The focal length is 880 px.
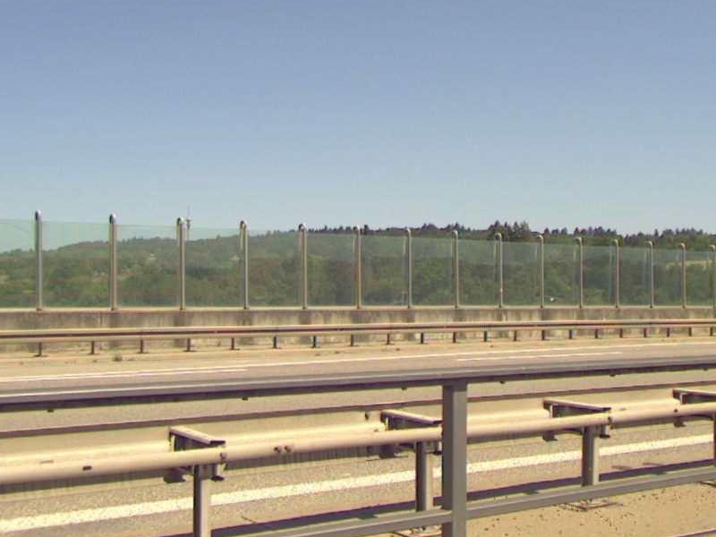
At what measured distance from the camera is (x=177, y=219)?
24.8 m

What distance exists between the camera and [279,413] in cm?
1048

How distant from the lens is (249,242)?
25890mm

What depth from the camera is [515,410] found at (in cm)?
571

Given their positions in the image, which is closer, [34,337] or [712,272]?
[34,337]

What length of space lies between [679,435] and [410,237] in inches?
818

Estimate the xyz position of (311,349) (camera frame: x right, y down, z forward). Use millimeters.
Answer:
(-1272, 2082, 23544)

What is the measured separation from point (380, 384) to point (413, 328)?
15.2 meters

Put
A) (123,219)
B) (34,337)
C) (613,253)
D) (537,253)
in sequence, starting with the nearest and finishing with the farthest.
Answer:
(34,337)
(123,219)
(537,253)
(613,253)

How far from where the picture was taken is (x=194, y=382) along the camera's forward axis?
1441 centimetres

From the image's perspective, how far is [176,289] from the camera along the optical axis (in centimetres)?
2446

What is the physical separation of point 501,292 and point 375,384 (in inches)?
719

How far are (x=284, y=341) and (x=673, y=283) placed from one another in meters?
19.3

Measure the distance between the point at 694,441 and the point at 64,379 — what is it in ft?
33.7

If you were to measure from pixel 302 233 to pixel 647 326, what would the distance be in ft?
52.3

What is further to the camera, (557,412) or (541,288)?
(541,288)

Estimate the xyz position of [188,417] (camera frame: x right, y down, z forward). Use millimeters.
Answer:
(-1974, 1659, 10107)

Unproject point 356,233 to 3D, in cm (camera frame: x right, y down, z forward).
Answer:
(-8, -109, 2797)

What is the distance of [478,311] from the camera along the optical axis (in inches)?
1213

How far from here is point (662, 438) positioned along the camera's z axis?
865 cm

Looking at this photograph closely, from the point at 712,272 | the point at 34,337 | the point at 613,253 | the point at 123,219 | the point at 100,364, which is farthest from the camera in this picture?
the point at 712,272

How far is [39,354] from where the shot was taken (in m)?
20.7

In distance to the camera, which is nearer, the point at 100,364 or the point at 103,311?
the point at 100,364
